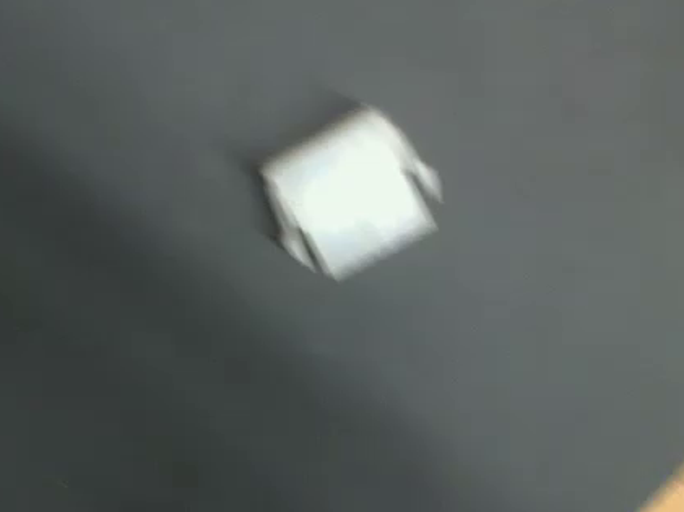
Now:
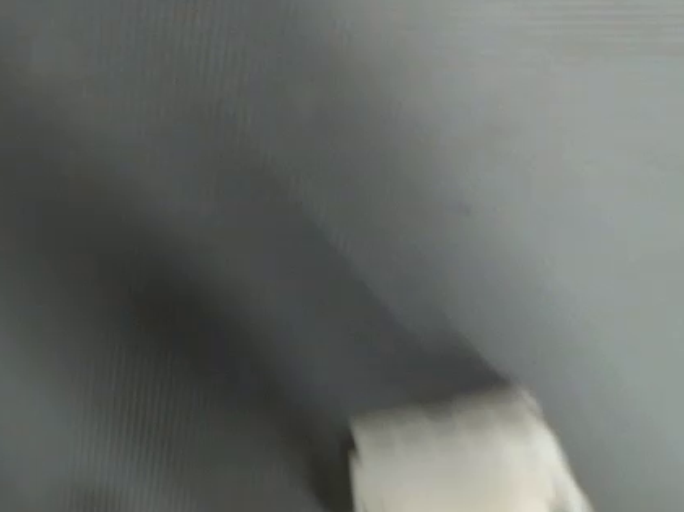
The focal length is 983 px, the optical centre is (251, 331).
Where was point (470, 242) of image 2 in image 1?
[312, 10]
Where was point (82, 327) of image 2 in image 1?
[72, 133]
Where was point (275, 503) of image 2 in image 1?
[232, 240]
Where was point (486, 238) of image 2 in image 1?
[321, 4]
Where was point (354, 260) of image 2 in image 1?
[241, 40]
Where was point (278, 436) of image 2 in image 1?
[222, 186]
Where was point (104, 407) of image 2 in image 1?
[100, 191]
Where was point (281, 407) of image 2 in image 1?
[219, 163]
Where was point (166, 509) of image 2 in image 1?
[159, 263]
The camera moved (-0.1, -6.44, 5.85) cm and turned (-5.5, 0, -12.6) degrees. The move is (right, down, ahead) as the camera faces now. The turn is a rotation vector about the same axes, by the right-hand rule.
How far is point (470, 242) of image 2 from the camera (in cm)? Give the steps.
In image 1: (312, 10)
Lens distortion: small
With the camera's turn undone = (312, 10) rotated by (5.5, 0, 12.6) degrees = (396, -75)
Parallax in y = -75 - 242 = -317 px
Pixels from centre = -75 - 331 = -406 px
Depth = (focal length * move down - pixels from centre * move ahead) / parallax = (983 * (-6.44) - (-406) * 5.85) / (-317) = (-6330.52 - (-2375.1)) / (-317) = -3955.42 / (-317) = 12.5 cm
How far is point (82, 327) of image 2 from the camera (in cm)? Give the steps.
In image 1: (72, 133)
Lens distortion: small
With the camera's turn undone = (72, 133) rotated by (5.5, 0, 12.6) degrees = (127, -2)
Parallax in y = -2 - 327 = -329 px
Pixels from centre = -2 - 331 = -333 px
Depth = (focal length * move down - pixels from centre * move ahead) / parallax = (983 * (-6.44) - (-333) * 5.85) / (-329) = (-6330.52 - (-1948.05)) / (-329) = -4382.47 / (-329) = 13.3 cm
